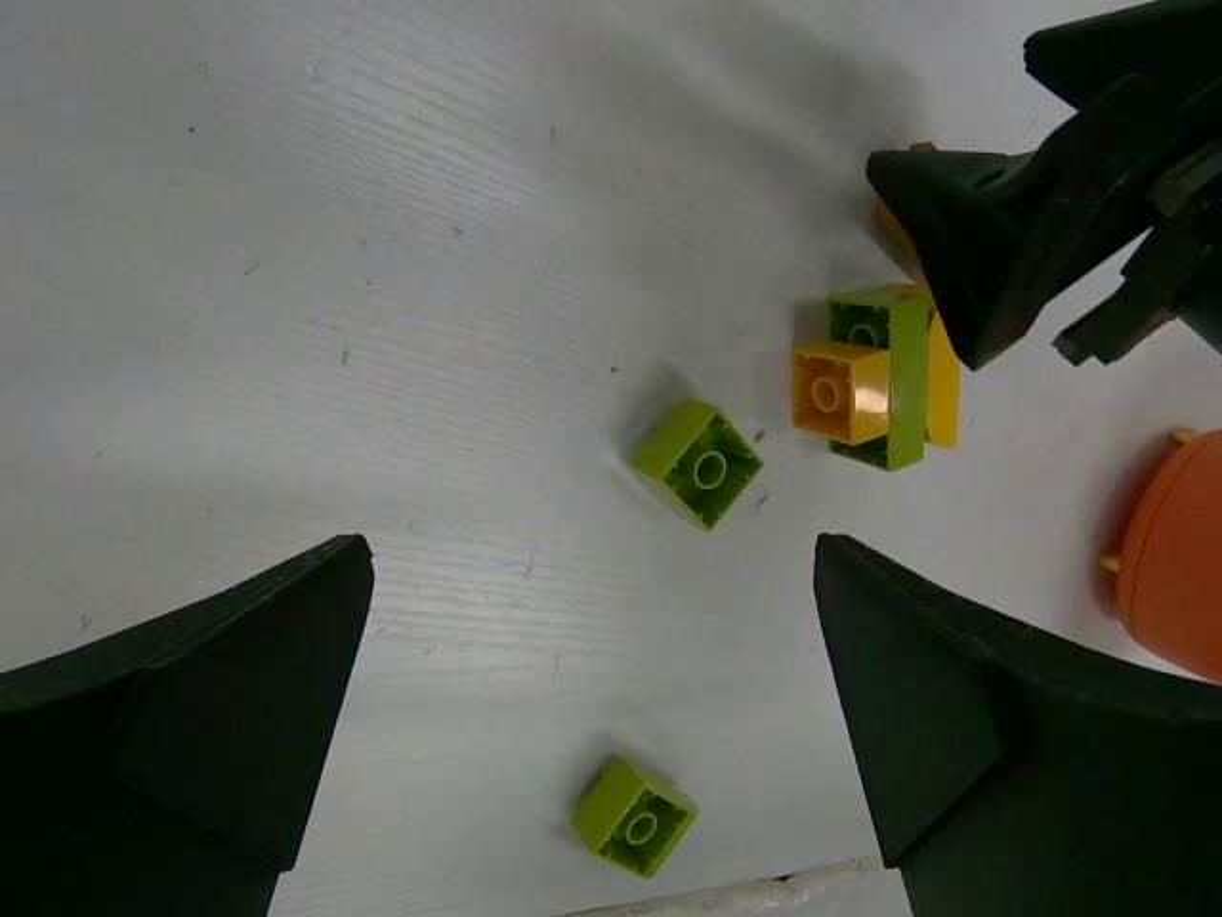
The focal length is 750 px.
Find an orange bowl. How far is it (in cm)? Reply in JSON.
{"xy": [1173, 554], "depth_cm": 39.9}
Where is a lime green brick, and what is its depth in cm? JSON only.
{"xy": [697, 461], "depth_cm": 24.6}
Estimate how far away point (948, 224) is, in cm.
22.0
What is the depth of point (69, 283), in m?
0.17
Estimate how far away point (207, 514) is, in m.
0.20
